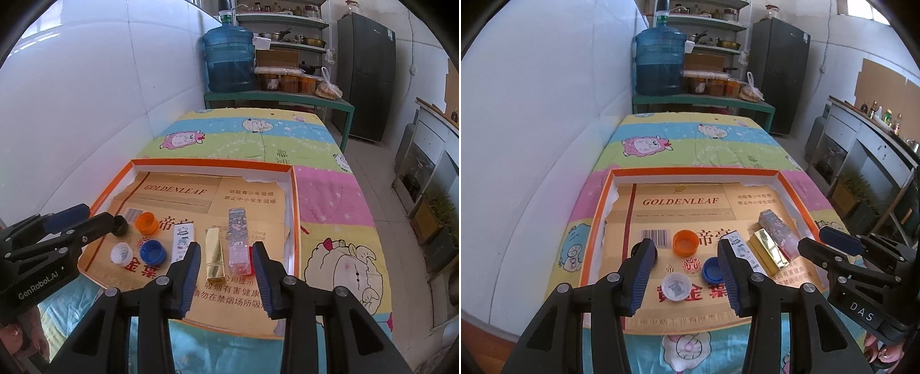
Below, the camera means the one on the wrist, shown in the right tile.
### I want to know how far the green bench @ x=705, y=101 is from the camera. In cm, please. A rough figure will do.
83

### Determine the distance from the green bench @ x=705, y=101 to the cartoon-print cloth @ x=705, y=144. In cm, please. A rough figure will do.
56

### Along the viewing direction, how far away is the cartoon-print cloth @ x=705, y=144? In cm, please. A rough figure will do.
42

